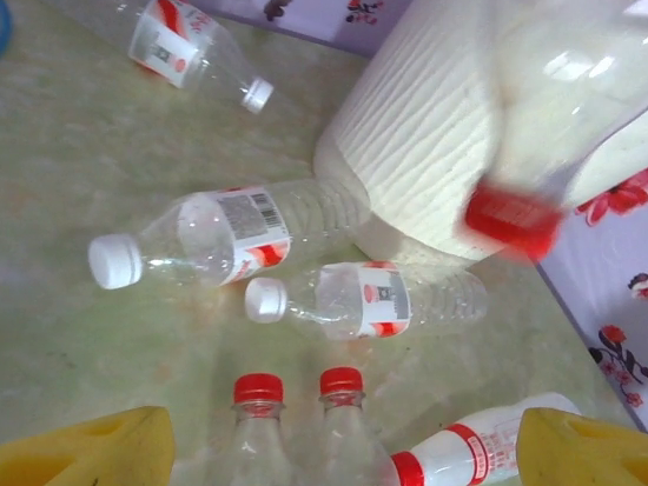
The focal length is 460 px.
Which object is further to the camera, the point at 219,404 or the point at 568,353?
the point at 568,353

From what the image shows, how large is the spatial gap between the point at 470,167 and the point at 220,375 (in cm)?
25.0

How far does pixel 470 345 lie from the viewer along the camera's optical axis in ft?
1.57

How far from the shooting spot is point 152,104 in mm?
413

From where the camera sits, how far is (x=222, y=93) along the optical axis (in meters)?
0.44

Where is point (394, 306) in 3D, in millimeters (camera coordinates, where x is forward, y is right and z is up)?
(354, 54, -49)

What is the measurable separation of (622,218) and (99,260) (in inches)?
25.57

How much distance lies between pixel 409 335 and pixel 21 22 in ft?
1.38

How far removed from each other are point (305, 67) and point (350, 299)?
14.87 inches

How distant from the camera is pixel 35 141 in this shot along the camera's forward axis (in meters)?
0.33

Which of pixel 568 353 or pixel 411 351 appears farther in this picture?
pixel 568 353

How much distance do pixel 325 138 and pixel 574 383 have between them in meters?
0.42

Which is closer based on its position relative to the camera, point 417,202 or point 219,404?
point 219,404

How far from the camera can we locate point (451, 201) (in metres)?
0.40

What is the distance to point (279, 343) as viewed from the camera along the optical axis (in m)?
0.35

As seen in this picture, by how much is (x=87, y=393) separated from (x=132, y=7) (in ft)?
1.01

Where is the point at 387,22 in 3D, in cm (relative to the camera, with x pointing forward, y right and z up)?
(70.6, 9.6, 33.4)

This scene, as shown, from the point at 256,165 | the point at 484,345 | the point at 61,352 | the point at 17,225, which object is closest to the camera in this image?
the point at 61,352

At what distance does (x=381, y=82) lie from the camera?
408mm

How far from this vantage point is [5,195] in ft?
0.97

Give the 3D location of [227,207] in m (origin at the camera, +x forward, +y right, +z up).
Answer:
(0.312, -0.064, 0.023)

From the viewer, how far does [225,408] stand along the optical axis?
0.983ft

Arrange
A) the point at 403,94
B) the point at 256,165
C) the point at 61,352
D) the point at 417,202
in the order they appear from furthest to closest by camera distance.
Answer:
the point at 256,165 > the point at 417,202 > the point at 403,94 > the point at 61,352
